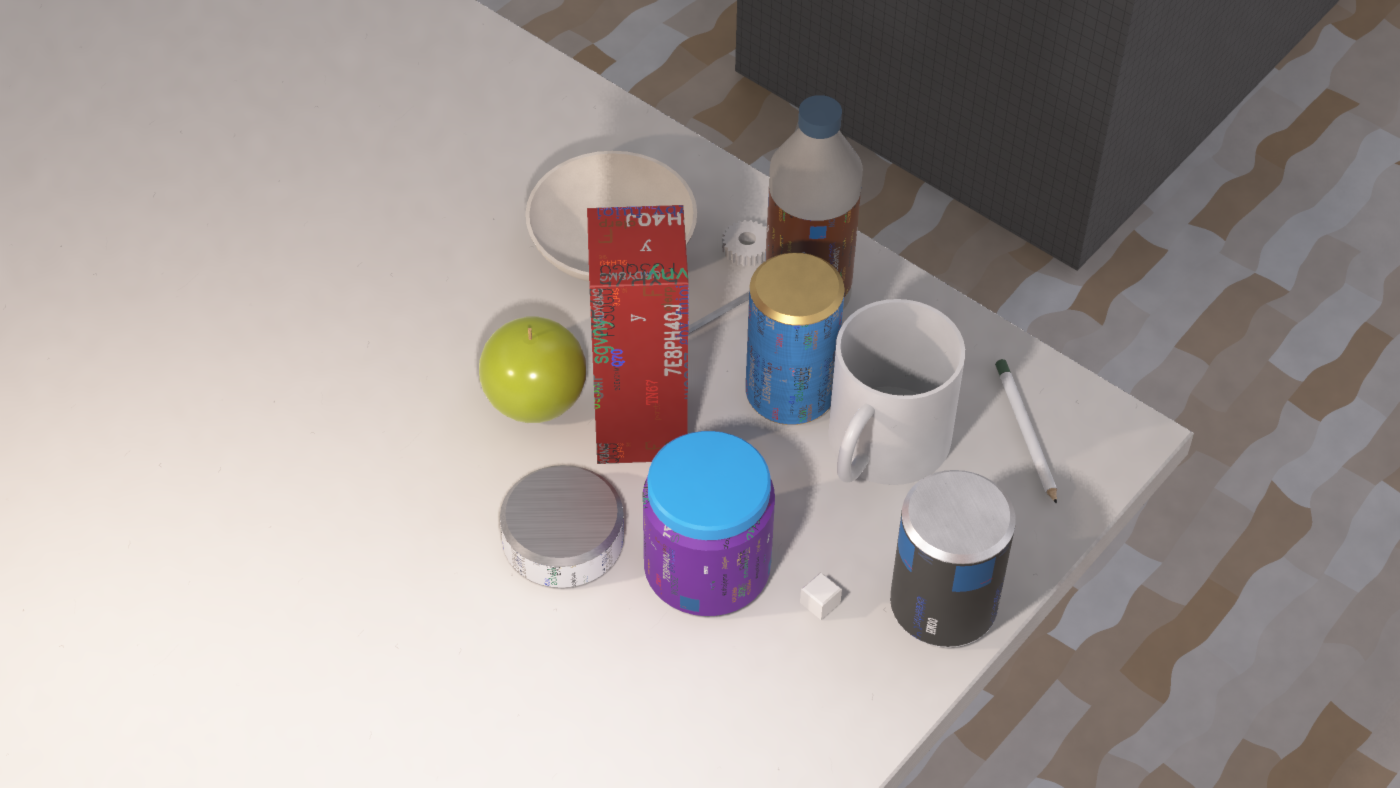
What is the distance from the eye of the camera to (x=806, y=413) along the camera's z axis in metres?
1.66

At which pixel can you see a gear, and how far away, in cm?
(742,250), 176.2 cm

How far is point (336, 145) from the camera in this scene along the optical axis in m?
1.84

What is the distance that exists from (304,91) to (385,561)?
1.549 feet

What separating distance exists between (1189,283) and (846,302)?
1.15 meters

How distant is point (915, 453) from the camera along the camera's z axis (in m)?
1.61

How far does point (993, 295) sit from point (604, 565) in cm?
127.6

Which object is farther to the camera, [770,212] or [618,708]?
[770,212]

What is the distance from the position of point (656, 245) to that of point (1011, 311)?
1293 millimetres

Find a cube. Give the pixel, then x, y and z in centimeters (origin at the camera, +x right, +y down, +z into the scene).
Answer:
(820,595), at (8.2, 13.7, 155.8)

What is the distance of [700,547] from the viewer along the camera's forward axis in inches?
59.09

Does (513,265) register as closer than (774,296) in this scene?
No

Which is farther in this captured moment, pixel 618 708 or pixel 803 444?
pixel 803 444

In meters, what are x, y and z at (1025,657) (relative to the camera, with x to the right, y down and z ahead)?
(0.347, 0.281, 2.449)

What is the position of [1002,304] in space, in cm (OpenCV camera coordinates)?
(36.2, -10.7, 275.2)

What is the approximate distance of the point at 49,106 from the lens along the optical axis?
186.5 centimetres

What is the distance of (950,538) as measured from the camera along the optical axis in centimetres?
147.9

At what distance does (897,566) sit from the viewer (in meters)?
1.53

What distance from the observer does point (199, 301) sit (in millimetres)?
1739
